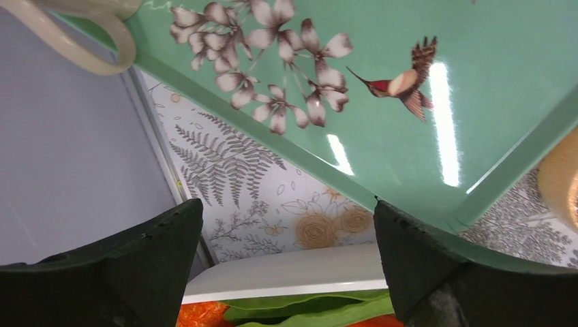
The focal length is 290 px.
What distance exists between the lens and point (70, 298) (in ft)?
0.20

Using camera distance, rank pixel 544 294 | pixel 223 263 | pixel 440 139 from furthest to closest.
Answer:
pixel 223 263
pixel 440 139
pixel 544 294

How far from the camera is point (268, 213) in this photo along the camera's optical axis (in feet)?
0.98

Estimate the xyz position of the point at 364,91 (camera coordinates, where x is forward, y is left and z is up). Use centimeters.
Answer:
(23.8, -6.1, 6.1)

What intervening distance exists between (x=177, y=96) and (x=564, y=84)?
1.025 feet

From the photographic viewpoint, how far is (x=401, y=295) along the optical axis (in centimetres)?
10.9

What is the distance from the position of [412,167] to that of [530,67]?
11.0 cm

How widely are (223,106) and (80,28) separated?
0.445 ft

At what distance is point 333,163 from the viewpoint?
10.41 inches

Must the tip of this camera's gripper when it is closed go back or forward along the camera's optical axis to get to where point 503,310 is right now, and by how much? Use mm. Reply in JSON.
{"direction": "back", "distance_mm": 91}

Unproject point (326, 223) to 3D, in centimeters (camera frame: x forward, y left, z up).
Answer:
(29.1, -3.6, -5.7)

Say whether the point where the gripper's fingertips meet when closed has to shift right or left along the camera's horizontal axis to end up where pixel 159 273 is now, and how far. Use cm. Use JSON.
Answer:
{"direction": "left", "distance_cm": 4.3}

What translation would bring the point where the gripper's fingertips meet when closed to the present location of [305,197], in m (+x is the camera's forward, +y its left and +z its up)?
(0.136, -0.017, -0.011)

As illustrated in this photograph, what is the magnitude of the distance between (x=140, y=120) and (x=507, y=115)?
1.204 ft

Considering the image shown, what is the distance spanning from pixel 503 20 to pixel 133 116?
360 millimetres

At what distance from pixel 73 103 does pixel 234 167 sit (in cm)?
15.8

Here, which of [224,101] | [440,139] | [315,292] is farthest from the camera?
[224,101]

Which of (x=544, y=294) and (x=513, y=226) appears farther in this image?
(x=513, y=226)

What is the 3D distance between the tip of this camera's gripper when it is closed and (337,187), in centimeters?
11.7

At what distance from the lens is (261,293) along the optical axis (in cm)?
22.8

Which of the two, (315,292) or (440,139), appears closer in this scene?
(315,292)

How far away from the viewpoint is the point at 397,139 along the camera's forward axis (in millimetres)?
247

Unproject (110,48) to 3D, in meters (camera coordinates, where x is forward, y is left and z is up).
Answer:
(0.249, 0.155, 0.101)

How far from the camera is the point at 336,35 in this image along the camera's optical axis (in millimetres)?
227

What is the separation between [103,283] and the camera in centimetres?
7.1

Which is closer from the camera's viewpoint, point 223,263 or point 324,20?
point 324,20

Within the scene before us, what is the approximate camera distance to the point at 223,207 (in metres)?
0.31
